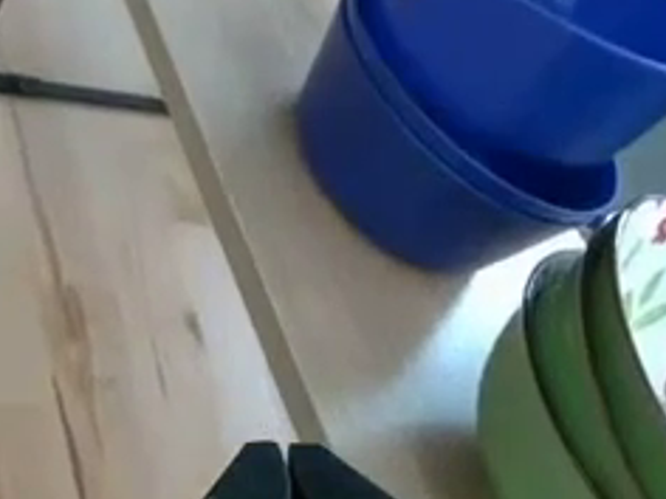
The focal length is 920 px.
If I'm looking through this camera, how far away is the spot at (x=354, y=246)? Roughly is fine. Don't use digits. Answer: Thirty-two centimetres
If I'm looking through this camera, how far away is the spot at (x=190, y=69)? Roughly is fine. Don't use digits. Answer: Thirty-three centimetres
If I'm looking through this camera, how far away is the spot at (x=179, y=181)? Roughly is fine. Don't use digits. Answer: Fifty-two centimetres
